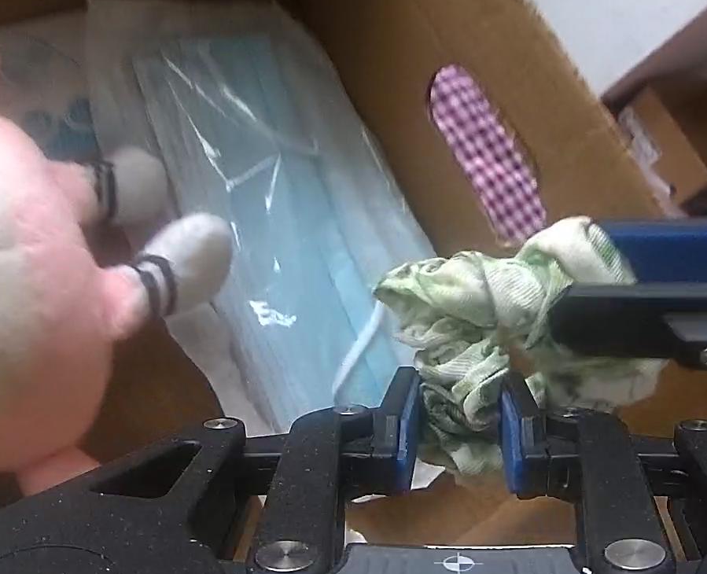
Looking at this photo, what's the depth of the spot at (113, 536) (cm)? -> About 6.7 cm.
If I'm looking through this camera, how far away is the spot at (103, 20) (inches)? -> Roughly 7.7 in from the viewpoint.
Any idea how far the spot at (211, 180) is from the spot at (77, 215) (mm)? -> roughly 59 mm
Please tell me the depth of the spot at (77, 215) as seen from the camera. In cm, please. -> It's about 14.4 cm away.
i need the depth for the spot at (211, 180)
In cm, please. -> 19.5 cm.
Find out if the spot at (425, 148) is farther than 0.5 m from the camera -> no
